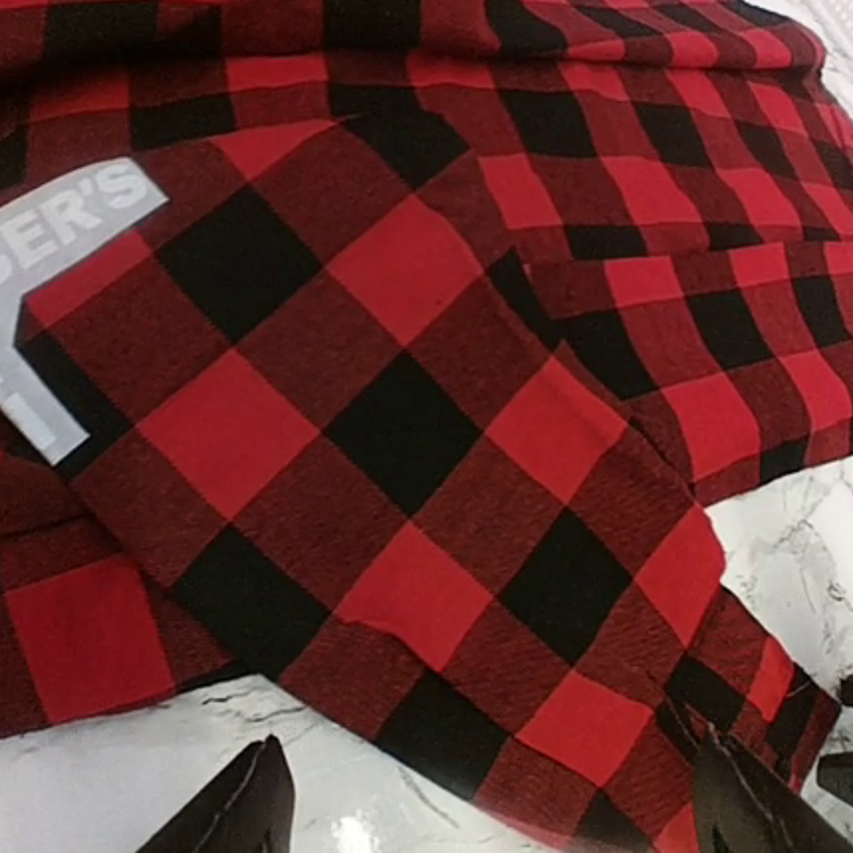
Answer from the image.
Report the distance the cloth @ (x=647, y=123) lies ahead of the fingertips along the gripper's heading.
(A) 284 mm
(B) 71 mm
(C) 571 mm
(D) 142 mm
(A)

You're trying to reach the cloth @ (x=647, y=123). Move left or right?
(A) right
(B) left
(A)

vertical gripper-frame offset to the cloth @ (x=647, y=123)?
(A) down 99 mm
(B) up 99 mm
(B)

